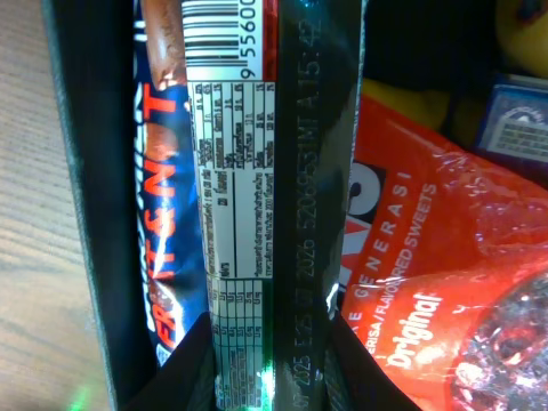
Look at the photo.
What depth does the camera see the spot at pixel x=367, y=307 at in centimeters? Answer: 9.5 cm
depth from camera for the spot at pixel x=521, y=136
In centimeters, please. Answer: 8.3 cm
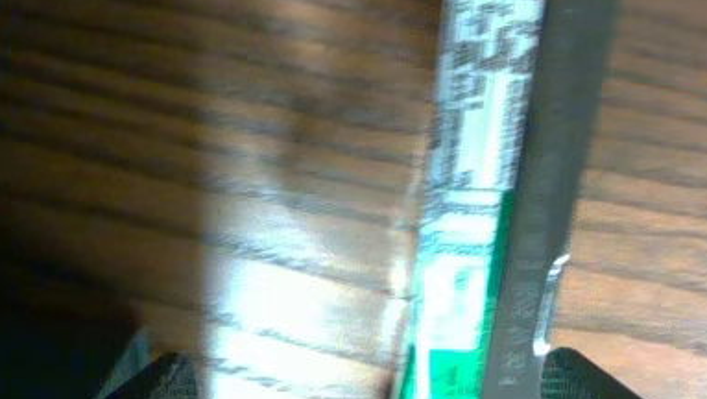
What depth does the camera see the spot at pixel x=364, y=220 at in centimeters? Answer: 12.8 cm
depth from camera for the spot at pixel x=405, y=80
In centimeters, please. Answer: 11.9 cm
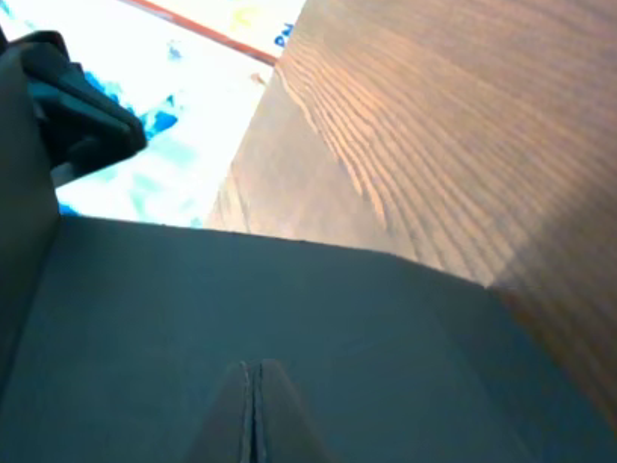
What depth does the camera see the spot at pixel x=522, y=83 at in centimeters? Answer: 34.4 cm
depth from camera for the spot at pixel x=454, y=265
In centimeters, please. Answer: 35.6 cm
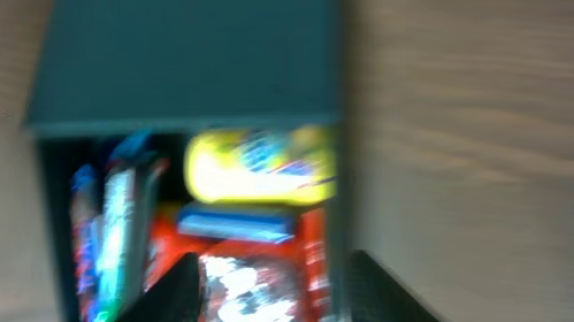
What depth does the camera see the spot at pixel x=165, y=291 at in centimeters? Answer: 7.1 cm
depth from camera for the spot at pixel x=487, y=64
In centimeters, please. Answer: 26.4 cm
